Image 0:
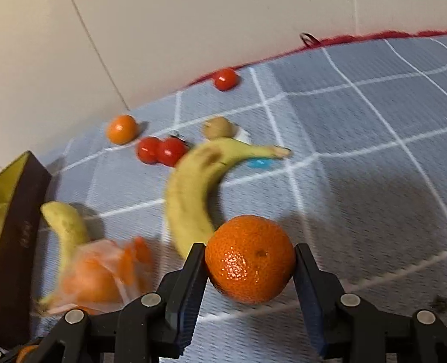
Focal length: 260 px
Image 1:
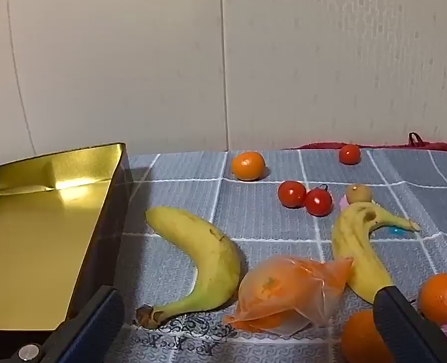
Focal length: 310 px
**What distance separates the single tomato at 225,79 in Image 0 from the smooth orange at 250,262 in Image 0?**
Best guess: 10.5 in.

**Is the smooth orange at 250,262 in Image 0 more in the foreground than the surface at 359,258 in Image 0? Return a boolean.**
True

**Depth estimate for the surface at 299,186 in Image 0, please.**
7.6 in or so.

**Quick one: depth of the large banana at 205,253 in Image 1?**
Depth: 9.0 in.

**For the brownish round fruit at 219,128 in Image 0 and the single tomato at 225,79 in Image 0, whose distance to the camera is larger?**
The farther one is the single tomato.

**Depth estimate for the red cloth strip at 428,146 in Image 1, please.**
16.4 in from the camera.

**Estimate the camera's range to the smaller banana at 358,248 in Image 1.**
Maybe 8.5 in.

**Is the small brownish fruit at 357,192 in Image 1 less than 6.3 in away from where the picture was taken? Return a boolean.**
False

